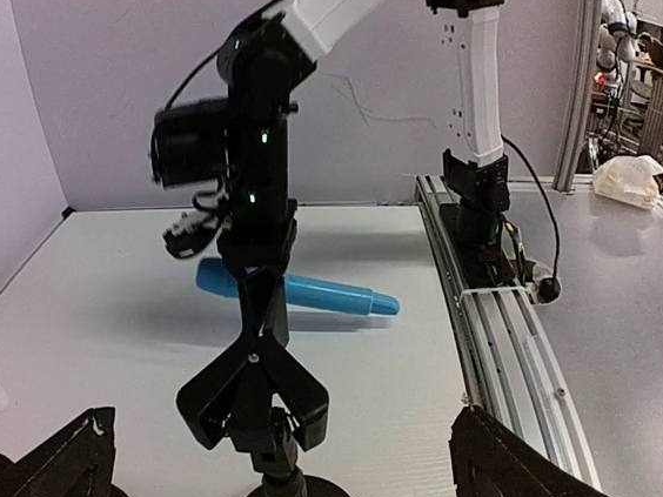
Can you confirm the blue microphone lies to the right of the end effector? Return a boolean.
true
How far is the blue microphone beyond where the jaws currently end, along the gripper axis? Give it in cm.
30.5 cm forward.
